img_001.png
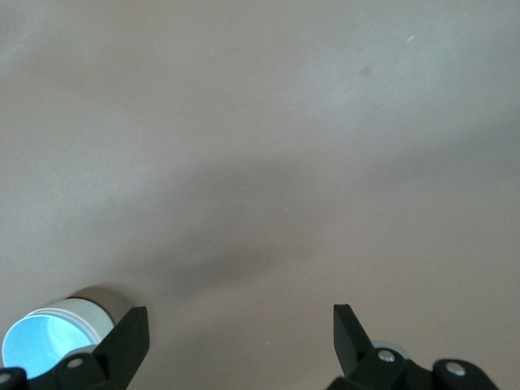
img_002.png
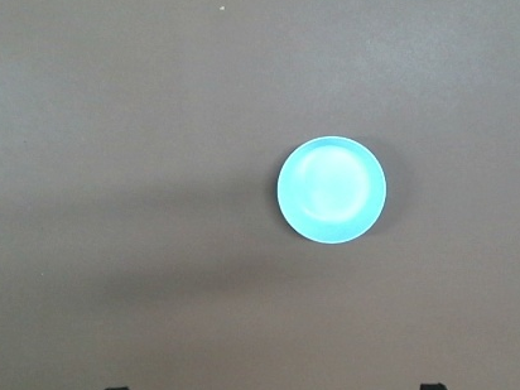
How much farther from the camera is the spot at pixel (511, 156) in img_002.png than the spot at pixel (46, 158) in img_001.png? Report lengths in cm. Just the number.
16.5

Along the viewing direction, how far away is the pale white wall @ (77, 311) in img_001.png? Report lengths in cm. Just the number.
37.0

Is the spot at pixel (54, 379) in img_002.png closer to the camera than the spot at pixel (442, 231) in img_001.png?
No.

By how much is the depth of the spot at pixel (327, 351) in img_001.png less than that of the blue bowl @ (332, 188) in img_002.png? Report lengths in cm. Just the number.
17.5

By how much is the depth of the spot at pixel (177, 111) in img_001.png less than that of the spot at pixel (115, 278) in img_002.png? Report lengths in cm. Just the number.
27.3

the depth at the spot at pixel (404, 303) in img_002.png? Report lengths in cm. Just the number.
59.3

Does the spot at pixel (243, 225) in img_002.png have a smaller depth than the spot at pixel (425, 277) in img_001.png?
No.

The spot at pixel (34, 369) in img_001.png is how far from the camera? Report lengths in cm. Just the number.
37.2

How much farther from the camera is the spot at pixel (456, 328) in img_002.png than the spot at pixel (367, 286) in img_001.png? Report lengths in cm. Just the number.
21.0

